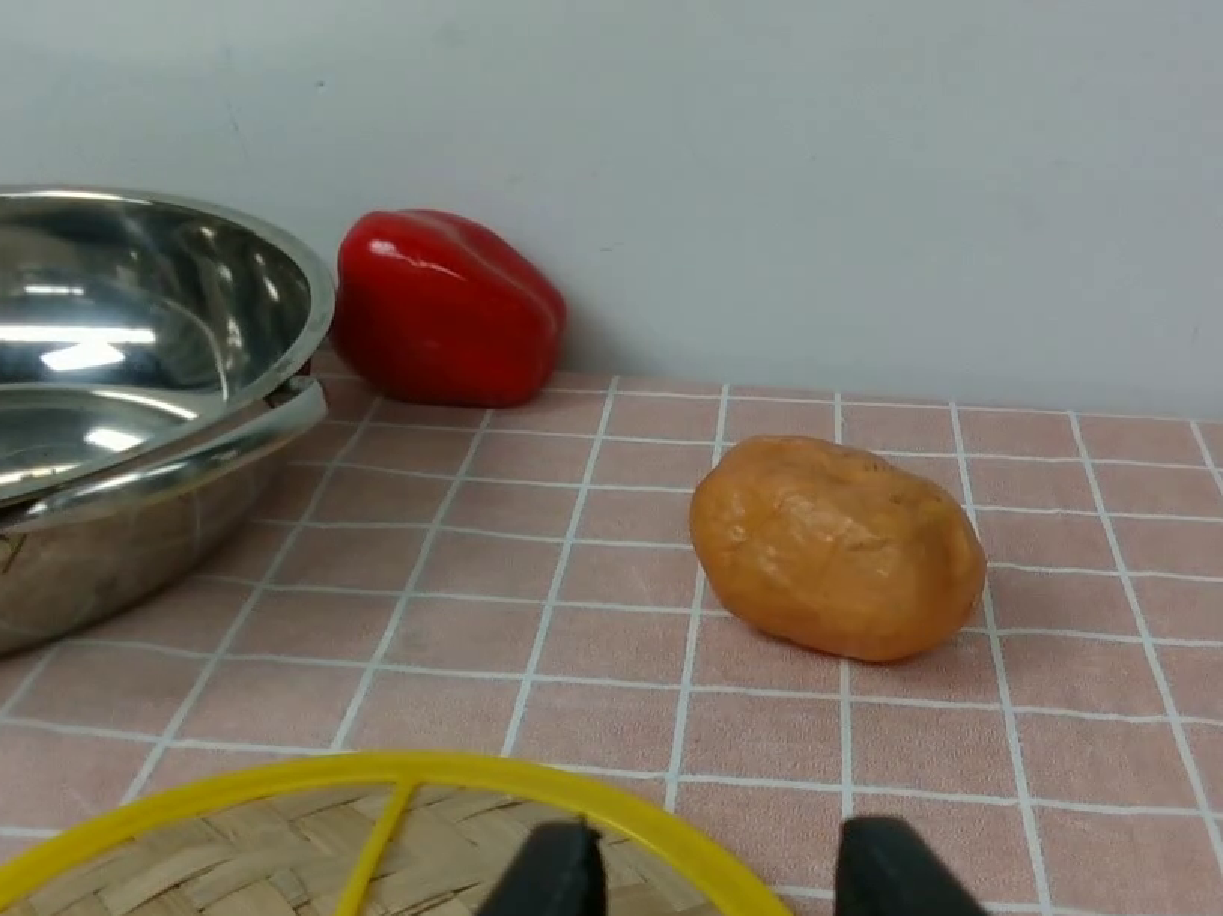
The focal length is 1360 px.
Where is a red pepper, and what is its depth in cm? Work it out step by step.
Location: (447, 310)
Edges: (441, 404), (461, 217)
Size in the image = sqrt((461 - 441)^2 + (404 - 217)^2) = 188 px
Actual size ≈ 7.0 cm
Distance = focal length * actual size / size in the image = 1360 * 7.0 / 188 = 50.6 cm
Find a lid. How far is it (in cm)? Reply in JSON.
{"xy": [182, 888], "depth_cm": 30.3}
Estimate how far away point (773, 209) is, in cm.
51.5
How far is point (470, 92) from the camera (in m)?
0.50
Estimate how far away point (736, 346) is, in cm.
55.1
